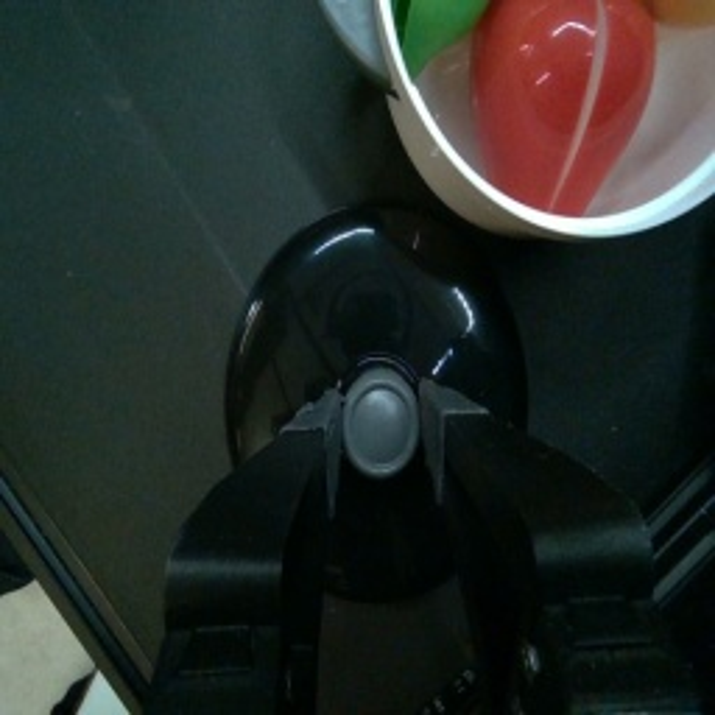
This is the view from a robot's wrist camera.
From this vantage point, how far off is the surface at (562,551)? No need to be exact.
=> It's 7 cm away.
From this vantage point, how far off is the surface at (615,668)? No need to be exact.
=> It's 6 cm away.
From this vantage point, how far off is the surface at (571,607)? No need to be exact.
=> It's 7 cm away.
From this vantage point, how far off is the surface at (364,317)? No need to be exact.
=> It's 15 cm away.
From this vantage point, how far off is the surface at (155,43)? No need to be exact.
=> It's 17 cm away.
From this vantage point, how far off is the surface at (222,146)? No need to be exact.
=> It's 17 cm away.
